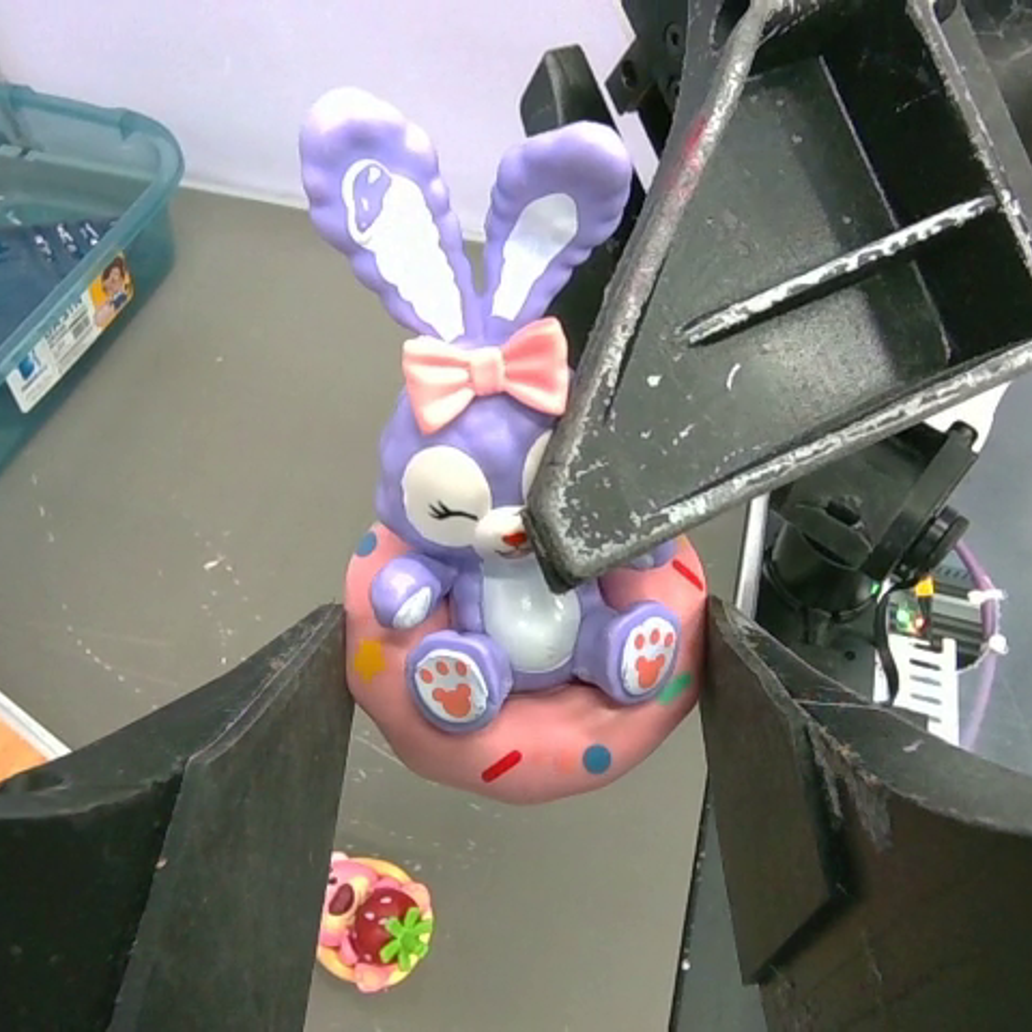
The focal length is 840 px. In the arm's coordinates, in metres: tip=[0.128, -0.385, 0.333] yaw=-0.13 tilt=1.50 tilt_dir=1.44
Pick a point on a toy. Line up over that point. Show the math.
Toy: pixel (377, 912)
Going straight down, the gripper lands at: (525, 625)
Offset right in the image ≈ -0.065 m
Offset up in the image ≈ 0.002 m
Image right, in the arm's axes = (cos(yaw), sin(yaw)) = (cos(-0.13), sin(-0.13)) = (0.992, -0.130)
Image up, in the arm's axes = (-sin(yaw), cos(yaw)) = (0.130, 0.992)
Move = offset right * image right + offset up * image up = -0.065 * (0.992, -0.130) + 0.002 * (0.130, 0.992) = (-0.064, 0.010) m
New position = tip + move = (0.128, -0.385) + (-0.064, 0.010) = (0.064, -0.375) m
Distance to move = sqrt((-0.064)^2 + 0.010^2) = 0.065 m
Lined up already (within 0.02 m)? 0.065 >= 0.02, so no
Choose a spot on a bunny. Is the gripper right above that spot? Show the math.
Bunny: pixel (489, 377)
Going straight down, the gripper lands at: (525, 625)
Offset right in the image ≈ -0.005 m
Offset up in the image ≈ 0.007 m
Image right, in the arm's axes = (cos(yaw), sin(yaw)) = (cos(-0.13), sin(-0.13)) = (0.992, -0.130)
Image up, in the arm's axes = (-sin(yaw), cos(yaw)) = (0.130, 0.992)
Move = offset right * image right + offset up * image up = -0.005 * (0.992, -0.130) + 0.007 * (0.130, 0.992) = (-0.004, 0.008) m
New position = tip + move = (0.128, -0.385) + (-0.004, 0.008) = (0.124, -0.377) m
Distance to move = sqrt((-0.004)^2 + 0.008^2) = 0.009 m
Lined up (within 0.02 m)? 0.009 < 0.02, so yes
